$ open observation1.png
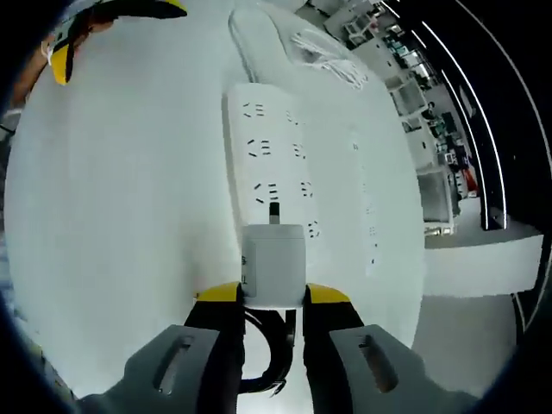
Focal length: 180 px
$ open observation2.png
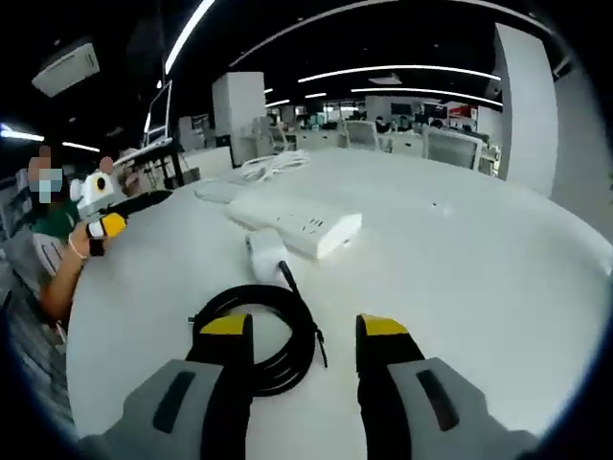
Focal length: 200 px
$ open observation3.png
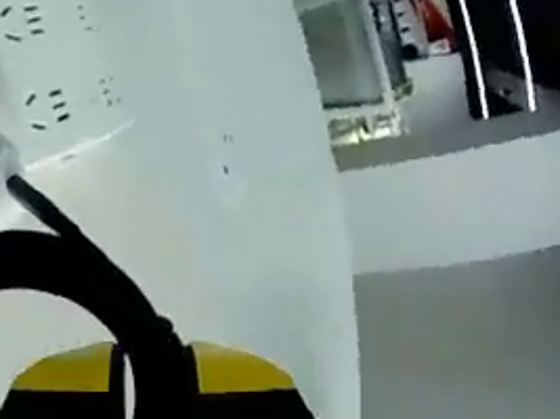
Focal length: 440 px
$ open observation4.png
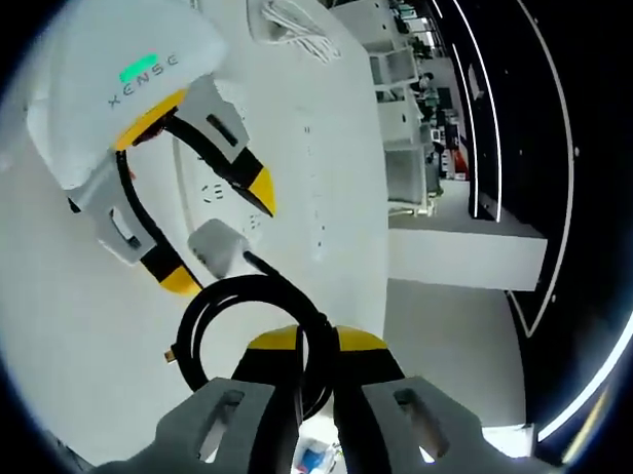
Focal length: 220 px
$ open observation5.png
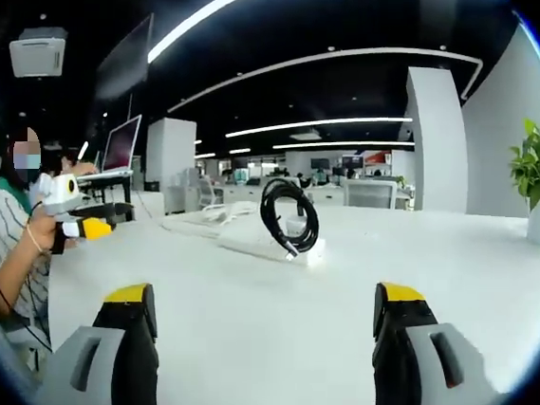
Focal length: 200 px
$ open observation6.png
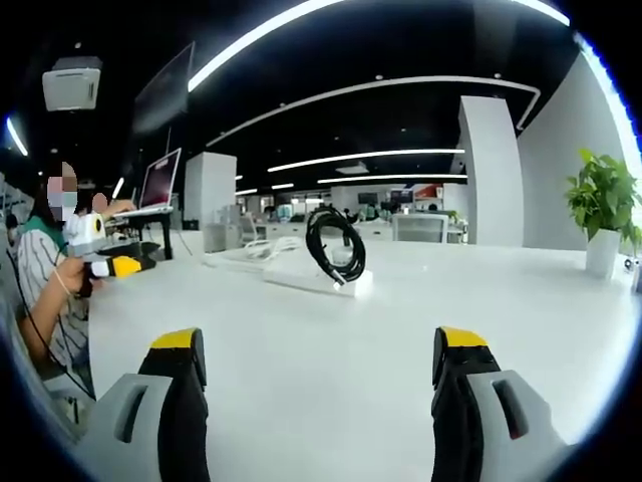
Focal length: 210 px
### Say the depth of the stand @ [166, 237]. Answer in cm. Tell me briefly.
Looks like 81 cm.

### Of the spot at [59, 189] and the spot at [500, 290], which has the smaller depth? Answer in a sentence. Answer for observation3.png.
The spot at [59, 189] is nearer the lens.

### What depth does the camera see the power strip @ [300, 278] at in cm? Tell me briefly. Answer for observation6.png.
37 cm from the camera.

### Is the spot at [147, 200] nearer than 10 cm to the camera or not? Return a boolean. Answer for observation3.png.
false

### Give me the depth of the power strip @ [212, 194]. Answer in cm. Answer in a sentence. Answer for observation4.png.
It's roughly 21 cm from the lens.

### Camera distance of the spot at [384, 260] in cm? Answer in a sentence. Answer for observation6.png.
That's 61 cm.

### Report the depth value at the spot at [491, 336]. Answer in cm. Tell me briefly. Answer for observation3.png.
About 267 cm.

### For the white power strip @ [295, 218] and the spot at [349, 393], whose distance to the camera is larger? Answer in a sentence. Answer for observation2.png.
The white power strip @ [295, 218] sits farther back.

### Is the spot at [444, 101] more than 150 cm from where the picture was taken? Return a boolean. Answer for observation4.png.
true

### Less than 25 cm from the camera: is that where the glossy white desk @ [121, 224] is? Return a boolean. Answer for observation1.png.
true

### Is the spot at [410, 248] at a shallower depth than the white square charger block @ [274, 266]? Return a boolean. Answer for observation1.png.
false

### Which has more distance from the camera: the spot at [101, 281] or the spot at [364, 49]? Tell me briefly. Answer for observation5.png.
Probably the spot at [364, 49].

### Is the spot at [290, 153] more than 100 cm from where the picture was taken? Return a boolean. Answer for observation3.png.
false

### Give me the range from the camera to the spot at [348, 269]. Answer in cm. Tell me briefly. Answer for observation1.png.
27 cm, roughly.

